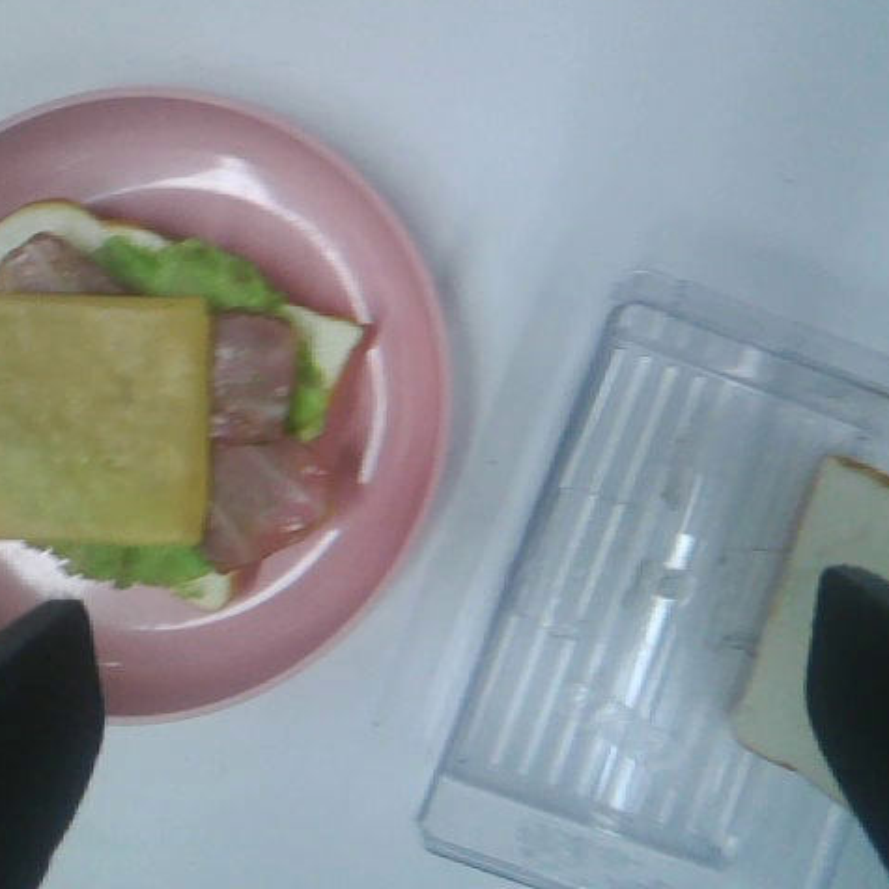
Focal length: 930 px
Operator: fingers to the yellow cheese square how far
(Unit: centimeters) A rough figure will do.
Robot: 22
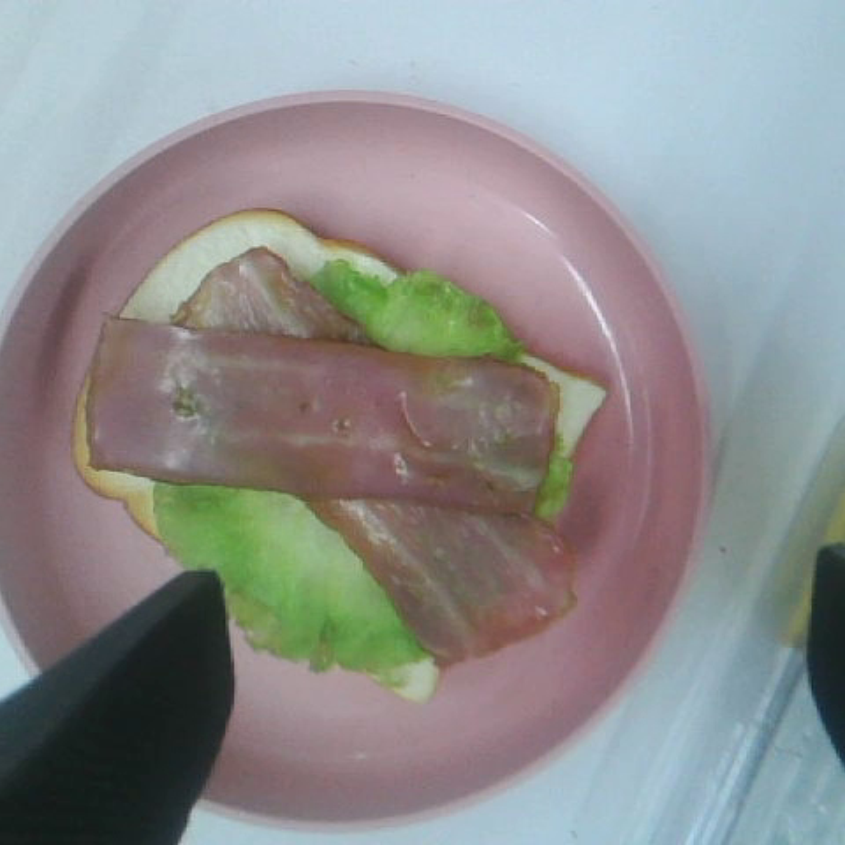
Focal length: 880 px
Operator: fingers to the flat-lying bacon at <266, 412> how far
(Unit: centimeters) A rough figure will do.
Robot: 14
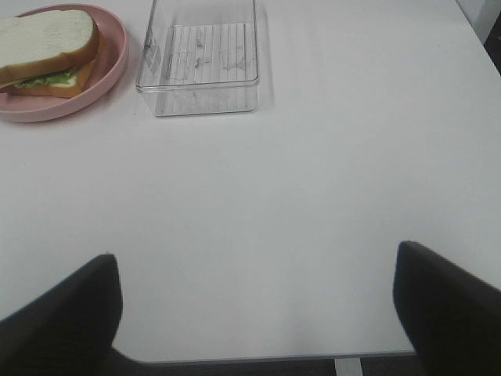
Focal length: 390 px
Operator: fingers to the plate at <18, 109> how far
(Unit: centimeters) A rough figure will do.
Robot: 45
